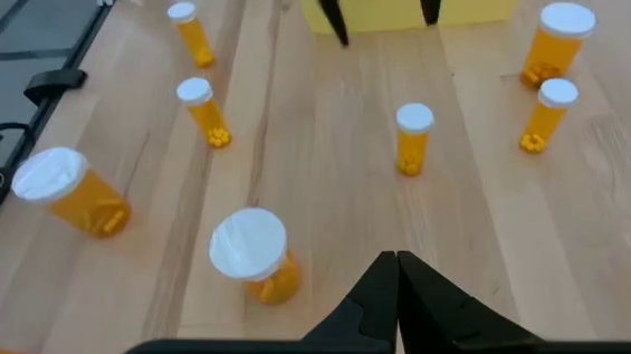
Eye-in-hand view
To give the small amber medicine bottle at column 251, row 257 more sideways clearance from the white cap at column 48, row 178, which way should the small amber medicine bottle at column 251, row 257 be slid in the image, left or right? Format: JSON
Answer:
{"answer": "right"}
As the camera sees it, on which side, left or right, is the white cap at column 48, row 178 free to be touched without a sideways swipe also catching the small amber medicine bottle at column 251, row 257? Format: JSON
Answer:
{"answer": "left"}
